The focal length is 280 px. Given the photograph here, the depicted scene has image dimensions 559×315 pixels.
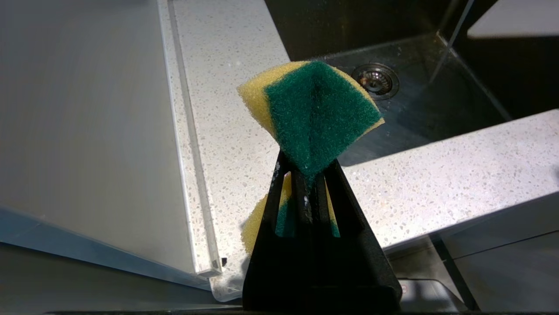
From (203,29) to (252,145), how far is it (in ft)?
0.81

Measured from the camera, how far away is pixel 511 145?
0.35 m

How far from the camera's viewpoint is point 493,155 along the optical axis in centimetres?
34.0

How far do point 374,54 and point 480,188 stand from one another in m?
0.52

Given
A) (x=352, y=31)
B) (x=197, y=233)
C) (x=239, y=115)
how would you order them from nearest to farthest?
(x=197, y=233) → (x=239, y=115) → (x=352, y=31)

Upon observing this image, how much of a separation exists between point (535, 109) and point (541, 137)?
328 mm

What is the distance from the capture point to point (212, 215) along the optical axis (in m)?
0.32

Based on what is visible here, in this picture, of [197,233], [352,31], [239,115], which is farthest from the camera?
[352,31]

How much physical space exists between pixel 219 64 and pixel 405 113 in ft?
1.46

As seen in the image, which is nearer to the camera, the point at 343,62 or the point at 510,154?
the point at 510,154

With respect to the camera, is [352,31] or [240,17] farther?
[352,31]

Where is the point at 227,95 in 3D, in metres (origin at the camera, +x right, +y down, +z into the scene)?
(-0.073, -0.093, 0.403)

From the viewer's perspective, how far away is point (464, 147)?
0.35 m

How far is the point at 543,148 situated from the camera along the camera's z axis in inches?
13.50

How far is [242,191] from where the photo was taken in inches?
13.04

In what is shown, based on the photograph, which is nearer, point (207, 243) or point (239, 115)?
point (207, 243)

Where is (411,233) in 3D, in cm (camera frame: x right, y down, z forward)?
(14.1, 7.6, 30.3)

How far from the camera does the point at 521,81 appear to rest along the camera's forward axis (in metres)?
0.60

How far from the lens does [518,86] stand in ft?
2.01

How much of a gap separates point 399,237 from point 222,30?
15.99 inches

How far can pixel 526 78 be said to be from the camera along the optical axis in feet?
1.95

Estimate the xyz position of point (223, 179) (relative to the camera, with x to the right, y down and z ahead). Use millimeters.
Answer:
(-65, 21, 339)

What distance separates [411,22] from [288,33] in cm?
32.3
